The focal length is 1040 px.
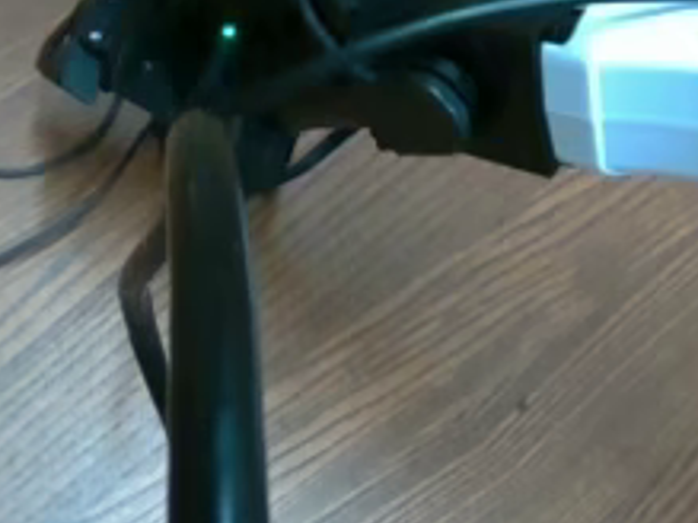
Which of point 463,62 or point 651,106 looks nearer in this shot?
point 651,106

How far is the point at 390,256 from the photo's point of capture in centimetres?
58.7

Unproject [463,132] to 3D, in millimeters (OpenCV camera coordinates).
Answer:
(36, -41, 342)

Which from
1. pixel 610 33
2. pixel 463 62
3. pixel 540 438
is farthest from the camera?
pixel 540 438

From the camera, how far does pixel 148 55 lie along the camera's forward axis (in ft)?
1.47

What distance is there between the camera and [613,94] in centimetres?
31.2

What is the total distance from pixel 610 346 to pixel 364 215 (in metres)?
0.16

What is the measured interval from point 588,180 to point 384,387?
186 millimetres

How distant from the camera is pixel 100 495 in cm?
50.0

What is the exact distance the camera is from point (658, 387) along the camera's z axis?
0.59m

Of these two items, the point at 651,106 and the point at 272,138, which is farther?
the point at 272,138

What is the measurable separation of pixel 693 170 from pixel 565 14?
0.194 ft

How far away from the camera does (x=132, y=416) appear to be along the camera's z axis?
0.52 m

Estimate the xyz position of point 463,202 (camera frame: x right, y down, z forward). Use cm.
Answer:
(6.4, -3.3, 61.1)

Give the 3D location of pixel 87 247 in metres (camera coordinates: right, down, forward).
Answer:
(-0.140, -0.008, 0.548)

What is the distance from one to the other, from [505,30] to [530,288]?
0.975ft

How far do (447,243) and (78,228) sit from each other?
206 millimetres

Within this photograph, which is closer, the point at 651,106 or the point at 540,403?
the point at 651,106

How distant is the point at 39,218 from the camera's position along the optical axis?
1.798ft

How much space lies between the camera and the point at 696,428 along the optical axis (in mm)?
591

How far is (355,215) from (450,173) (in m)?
0.07

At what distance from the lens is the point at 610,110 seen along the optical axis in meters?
0.32

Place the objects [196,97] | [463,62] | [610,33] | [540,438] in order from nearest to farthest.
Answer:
1. [610,33]
2. [463,62]
3. [196,97]
4. [540,438]
